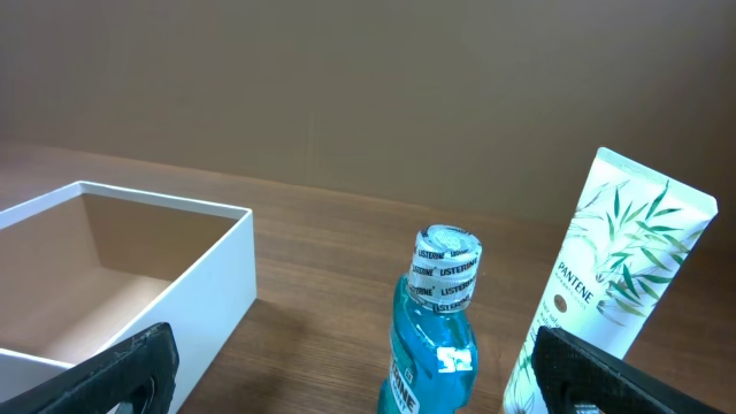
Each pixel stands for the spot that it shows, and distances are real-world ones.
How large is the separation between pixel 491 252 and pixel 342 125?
11.73 inches

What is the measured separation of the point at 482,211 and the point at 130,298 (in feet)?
1.636

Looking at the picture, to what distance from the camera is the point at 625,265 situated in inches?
7.11

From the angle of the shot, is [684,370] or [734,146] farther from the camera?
[734,146]

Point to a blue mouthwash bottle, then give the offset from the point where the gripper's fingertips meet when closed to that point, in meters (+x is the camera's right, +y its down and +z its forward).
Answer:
[431, 345], offset (0.032, 0.030, 0.079)

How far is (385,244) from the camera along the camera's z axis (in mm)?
503

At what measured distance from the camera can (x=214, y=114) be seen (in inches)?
24.96

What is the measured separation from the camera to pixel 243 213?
0.337 metres

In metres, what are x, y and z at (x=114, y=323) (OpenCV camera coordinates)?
(-0.225, 0.106, 0.333)

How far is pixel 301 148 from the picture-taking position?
629 mm

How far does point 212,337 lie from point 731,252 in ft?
2.394

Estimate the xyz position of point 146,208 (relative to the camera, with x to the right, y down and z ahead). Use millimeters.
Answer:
(-209, 3, 355)

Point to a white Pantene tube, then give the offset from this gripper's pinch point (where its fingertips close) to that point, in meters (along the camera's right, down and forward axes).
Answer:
(615, 259), offset (0.128, -0.008, 0.093)

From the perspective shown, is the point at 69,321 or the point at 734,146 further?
the point at 734,146

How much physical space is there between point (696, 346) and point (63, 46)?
0.985 m

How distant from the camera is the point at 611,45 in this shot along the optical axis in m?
0.481

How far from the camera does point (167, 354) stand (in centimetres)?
9.0

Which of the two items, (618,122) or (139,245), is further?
(618,122)

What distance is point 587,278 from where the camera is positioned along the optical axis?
0.201m
